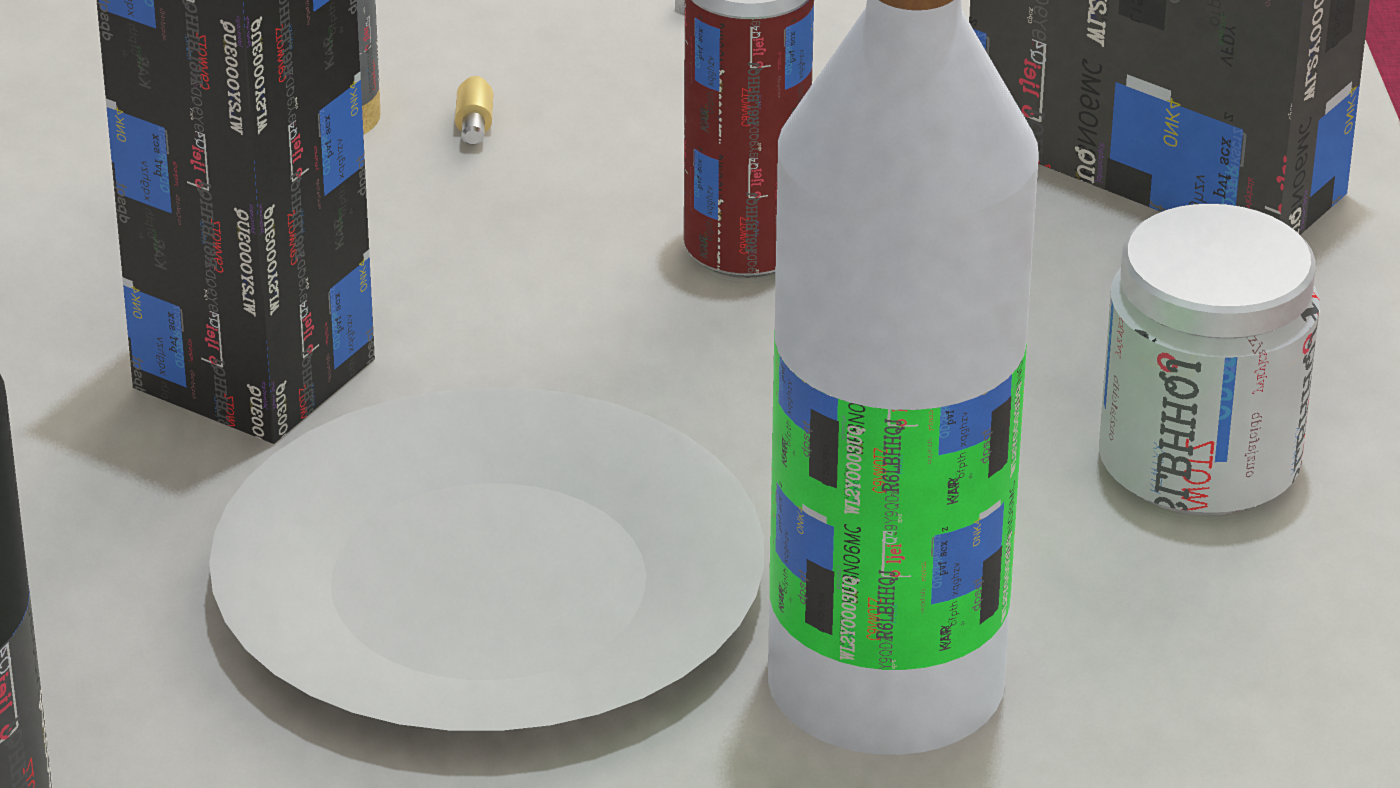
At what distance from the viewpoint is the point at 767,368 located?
1.683 metres

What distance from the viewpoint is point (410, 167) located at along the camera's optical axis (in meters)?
1.804

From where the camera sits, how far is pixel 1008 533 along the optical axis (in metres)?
1.463

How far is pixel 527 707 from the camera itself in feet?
4.883

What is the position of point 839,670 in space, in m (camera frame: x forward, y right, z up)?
(1.472, 0.050, -0.099)

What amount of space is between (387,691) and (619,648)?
9.0 cm

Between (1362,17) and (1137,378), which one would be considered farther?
(1362,17)

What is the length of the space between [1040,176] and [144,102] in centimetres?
42.6

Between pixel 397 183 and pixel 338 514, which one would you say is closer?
pixel 338 514

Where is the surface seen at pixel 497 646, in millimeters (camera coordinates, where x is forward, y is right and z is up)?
(1532, -75, -94)

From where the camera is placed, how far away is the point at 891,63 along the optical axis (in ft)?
4.419

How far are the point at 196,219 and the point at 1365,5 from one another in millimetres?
503

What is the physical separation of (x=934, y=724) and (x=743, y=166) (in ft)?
1.014

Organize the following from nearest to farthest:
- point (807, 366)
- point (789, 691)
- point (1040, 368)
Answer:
point (807, 366)
point (789, 691)
point (1040, 368)

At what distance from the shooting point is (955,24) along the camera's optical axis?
4.429 feet

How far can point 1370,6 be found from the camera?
10.483 feet

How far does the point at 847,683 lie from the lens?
58.04 inches
